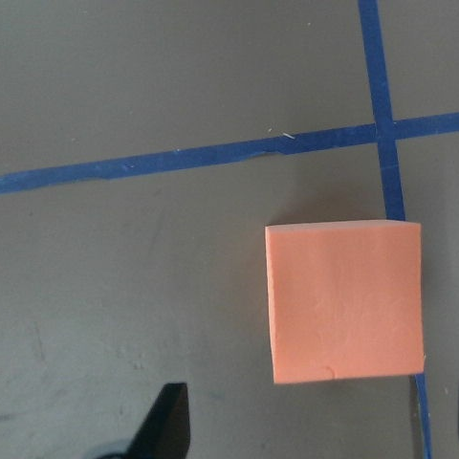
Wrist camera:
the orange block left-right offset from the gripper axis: 1.0 cm to the right
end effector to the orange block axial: 1.5 cm
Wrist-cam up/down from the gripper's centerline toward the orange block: up
